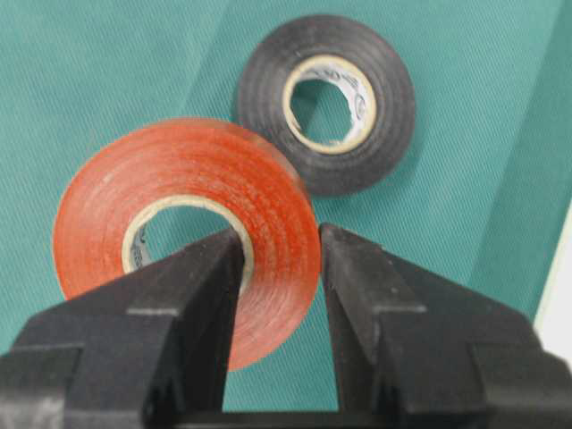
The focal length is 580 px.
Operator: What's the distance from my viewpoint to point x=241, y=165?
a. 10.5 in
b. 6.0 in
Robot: b
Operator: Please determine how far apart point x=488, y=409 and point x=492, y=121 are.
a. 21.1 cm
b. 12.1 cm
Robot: a
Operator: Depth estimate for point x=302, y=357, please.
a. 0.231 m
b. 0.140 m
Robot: a
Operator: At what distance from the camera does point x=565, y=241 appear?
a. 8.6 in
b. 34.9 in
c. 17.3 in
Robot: a
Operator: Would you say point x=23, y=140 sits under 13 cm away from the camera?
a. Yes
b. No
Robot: b
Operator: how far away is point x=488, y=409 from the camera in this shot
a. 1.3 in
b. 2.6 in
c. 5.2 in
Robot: b
